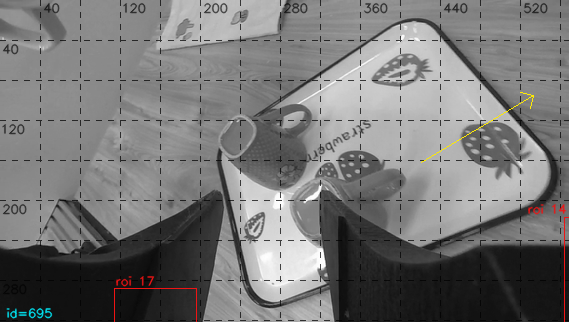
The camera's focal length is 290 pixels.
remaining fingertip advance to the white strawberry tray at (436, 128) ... 154 millimetres.
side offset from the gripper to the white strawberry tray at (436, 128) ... 179 millimetres right.
